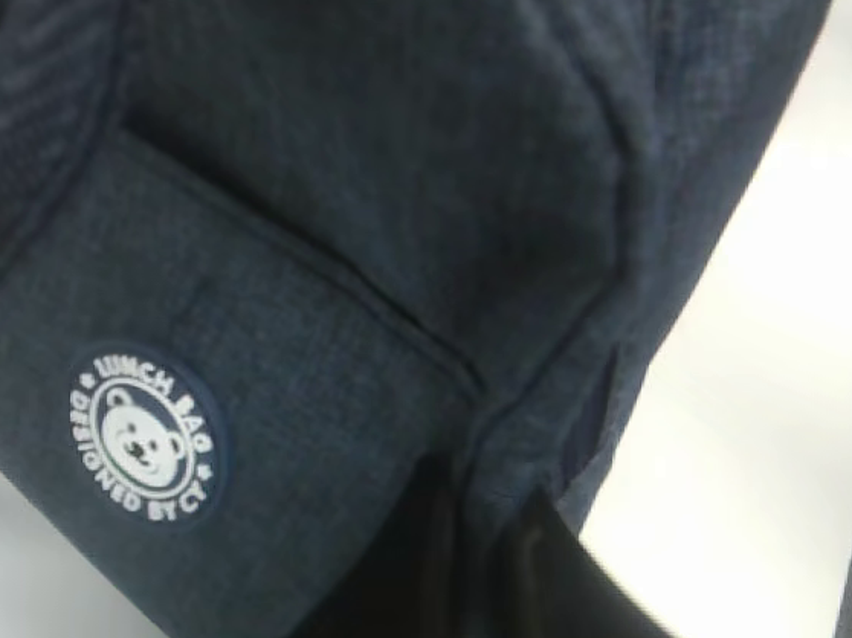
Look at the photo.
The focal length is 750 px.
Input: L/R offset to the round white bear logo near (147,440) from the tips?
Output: Left 5.6 centimeters
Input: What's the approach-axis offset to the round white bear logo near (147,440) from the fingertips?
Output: About 1.2 centimeters
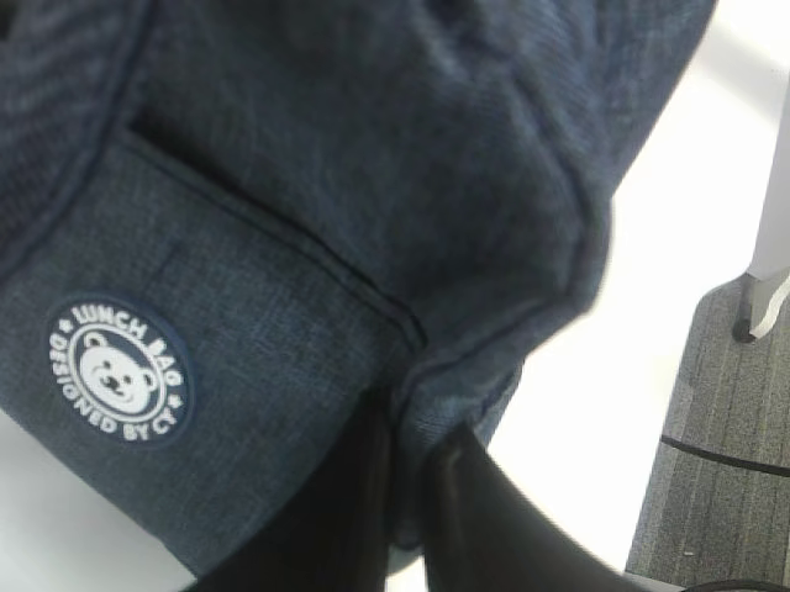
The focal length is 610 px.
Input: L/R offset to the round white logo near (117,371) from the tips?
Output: Left 6.3 centimeters
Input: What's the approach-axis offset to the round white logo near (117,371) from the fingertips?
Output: About 1.5 centimeters
